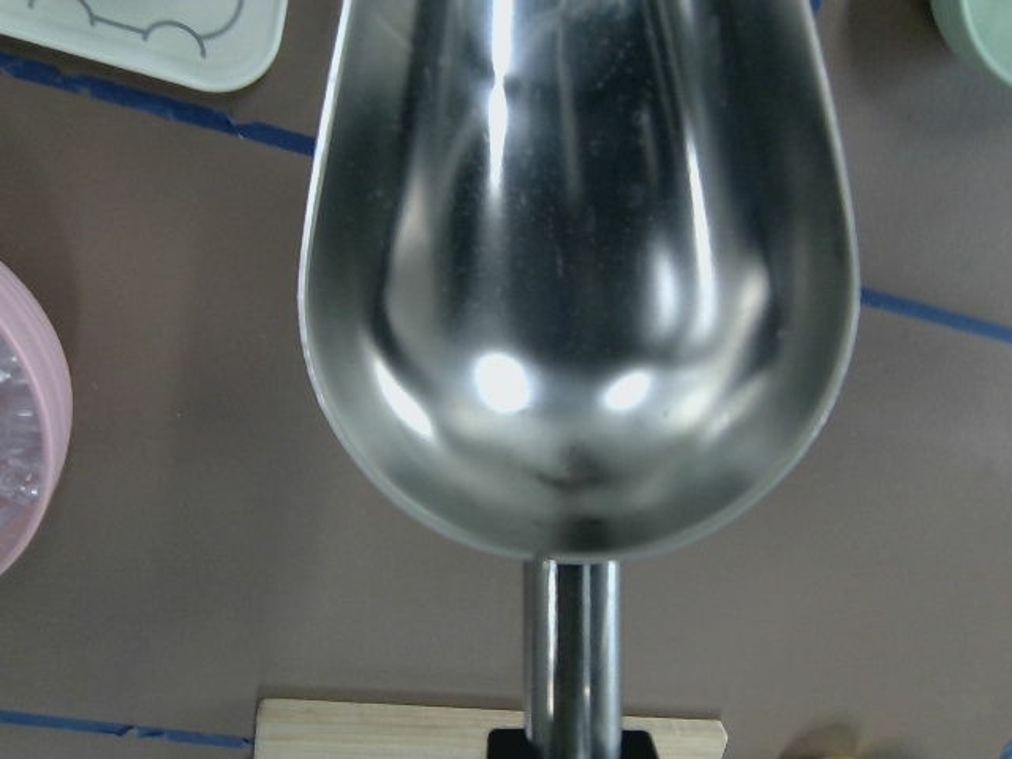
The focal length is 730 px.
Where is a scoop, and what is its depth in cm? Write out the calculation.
Position in the image: (577, 277)
Edges: (312, 378), (842, 378)
Size in the image = 842 - 312 = 530 px
Physical size ~ 9.9 cm
Depth = focal length * physical size / size in the image = 730 * 9.9 / 530 = 13.6 cm
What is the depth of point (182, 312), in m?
0.39
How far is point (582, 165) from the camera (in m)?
0.14
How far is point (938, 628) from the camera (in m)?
0.54
